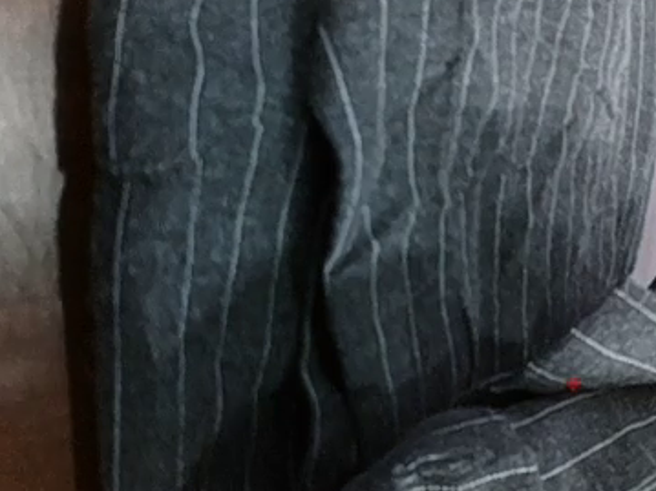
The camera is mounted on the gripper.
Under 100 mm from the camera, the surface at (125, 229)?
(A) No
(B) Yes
(B)
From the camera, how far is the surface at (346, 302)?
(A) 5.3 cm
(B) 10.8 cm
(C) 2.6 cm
(B)
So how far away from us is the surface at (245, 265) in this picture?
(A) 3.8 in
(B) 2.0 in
(A)
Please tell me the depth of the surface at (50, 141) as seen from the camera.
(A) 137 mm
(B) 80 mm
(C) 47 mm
(B)
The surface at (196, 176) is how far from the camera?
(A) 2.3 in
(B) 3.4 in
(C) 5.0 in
(B)
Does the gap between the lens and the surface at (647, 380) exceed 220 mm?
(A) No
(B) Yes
(A)
